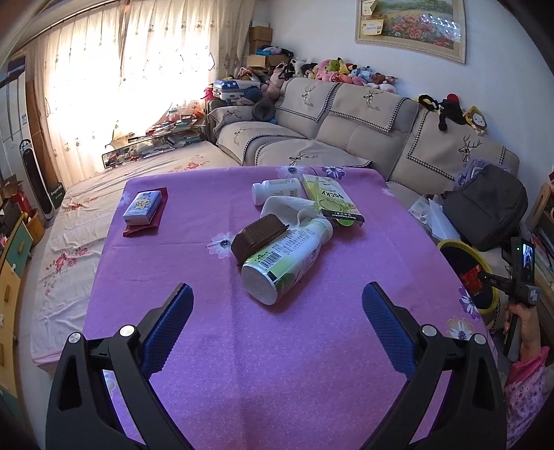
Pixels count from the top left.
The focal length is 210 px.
Input: What's the distance from my viewpoint to the beige sofa near (x=346, y=135), in centimetres? Digits only.
Output: 140.6
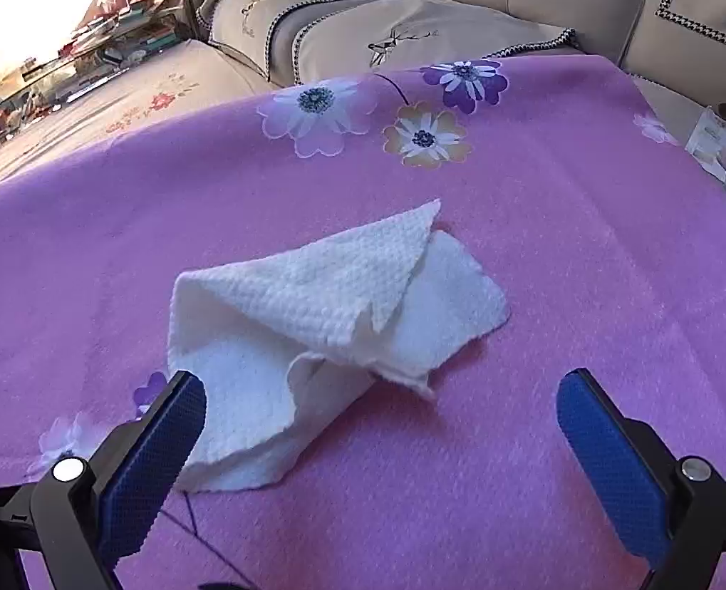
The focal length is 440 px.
Input: What's the distance from my viewpoint to the pink flowered tabletop near (x=523, y=287), in centimetres? Digits only.
Output: 18.4
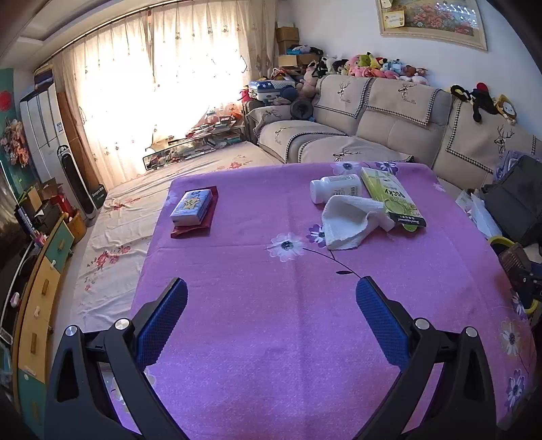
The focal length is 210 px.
Input: What's the distance from my viewpoint to the beige sofa near (x=389, y=135), in centimetres? Digits only.
Output: 120.9
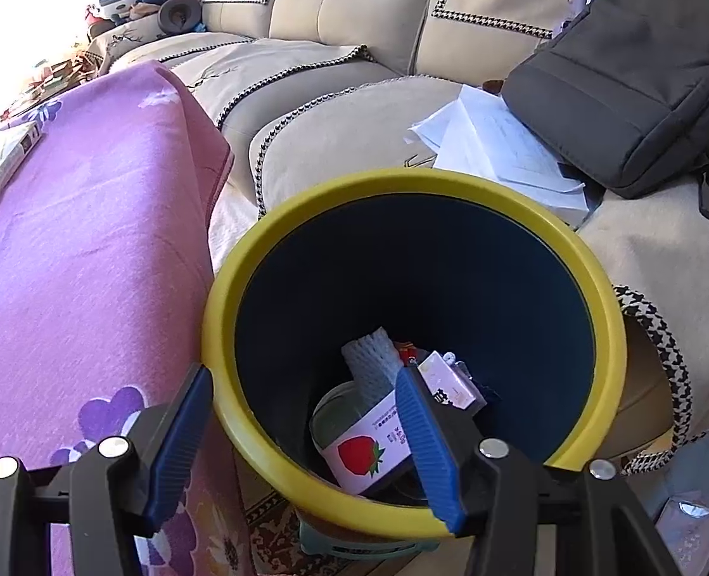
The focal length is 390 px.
Input: What's the distance from my viewpoint to the yellow-rimmed bin near (x=605, y=305), in centimetres? Digits only.
Output: 18.7
